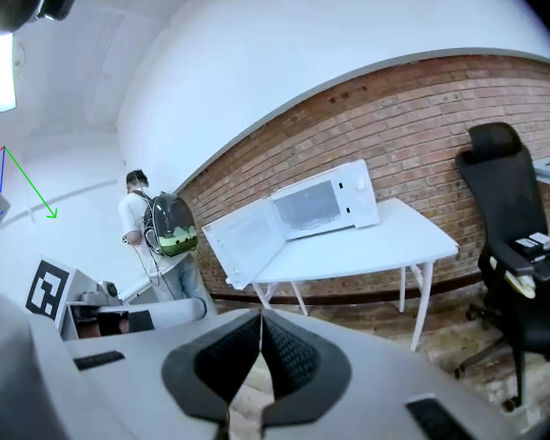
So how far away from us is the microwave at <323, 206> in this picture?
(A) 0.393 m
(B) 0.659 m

B

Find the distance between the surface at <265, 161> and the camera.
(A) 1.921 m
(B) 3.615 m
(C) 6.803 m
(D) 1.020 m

D

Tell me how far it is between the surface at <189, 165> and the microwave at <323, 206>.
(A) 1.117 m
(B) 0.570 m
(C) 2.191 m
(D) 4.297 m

A

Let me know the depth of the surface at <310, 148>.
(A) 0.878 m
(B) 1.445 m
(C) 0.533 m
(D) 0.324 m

A

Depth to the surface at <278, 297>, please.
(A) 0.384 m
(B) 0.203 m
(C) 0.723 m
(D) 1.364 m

D

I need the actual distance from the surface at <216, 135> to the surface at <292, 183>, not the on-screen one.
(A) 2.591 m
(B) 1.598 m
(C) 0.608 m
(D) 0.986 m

C

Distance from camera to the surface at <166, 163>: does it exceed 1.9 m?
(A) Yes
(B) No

B

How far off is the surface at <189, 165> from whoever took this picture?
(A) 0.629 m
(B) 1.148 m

B

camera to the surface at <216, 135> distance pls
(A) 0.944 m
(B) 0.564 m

A

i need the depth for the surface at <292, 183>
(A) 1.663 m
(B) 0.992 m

B

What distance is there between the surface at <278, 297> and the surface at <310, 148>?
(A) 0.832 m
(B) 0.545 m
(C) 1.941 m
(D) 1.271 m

D

